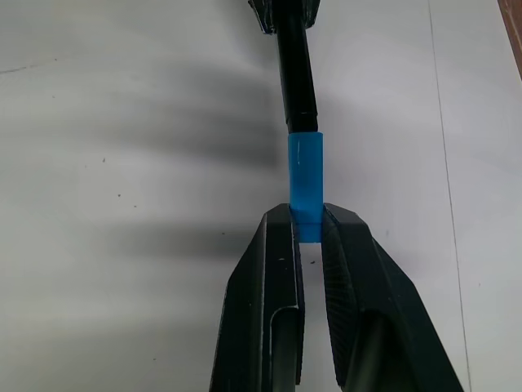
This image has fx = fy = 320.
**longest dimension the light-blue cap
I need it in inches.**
1.3 in

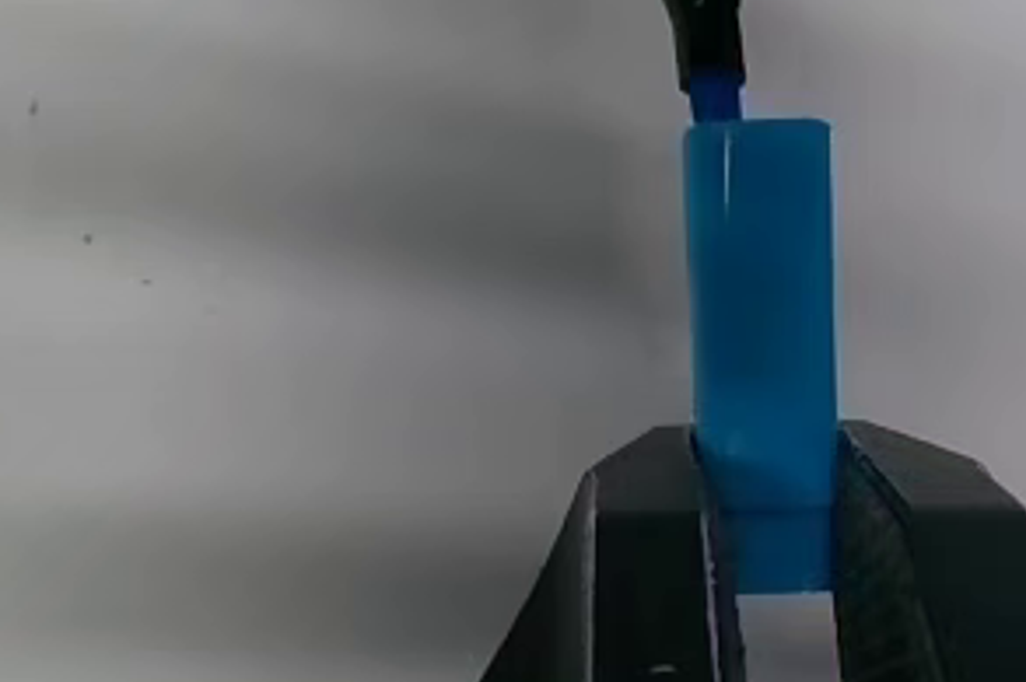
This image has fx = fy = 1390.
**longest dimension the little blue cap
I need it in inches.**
1.3 in

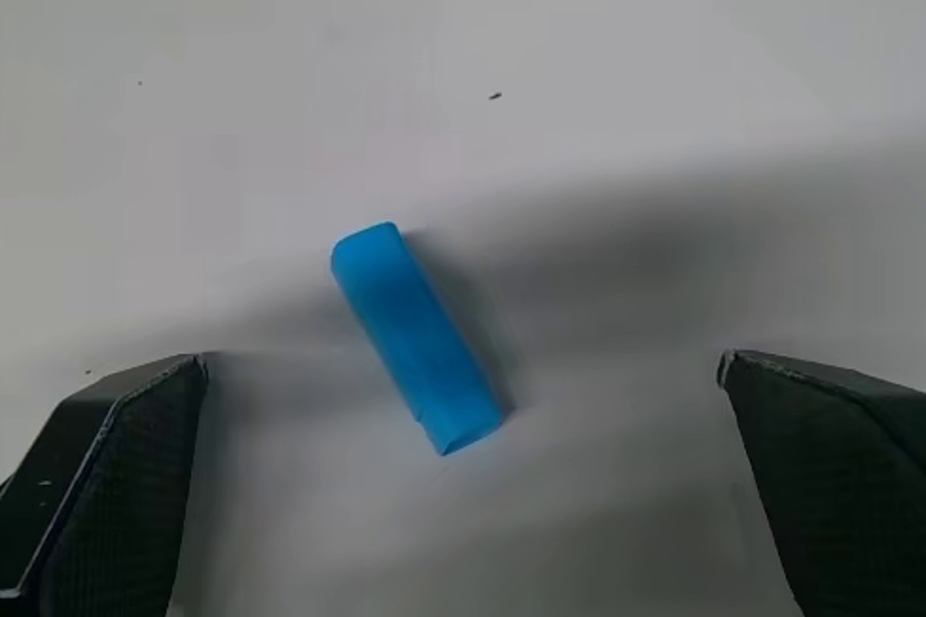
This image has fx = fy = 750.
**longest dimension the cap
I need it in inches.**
1.3 in

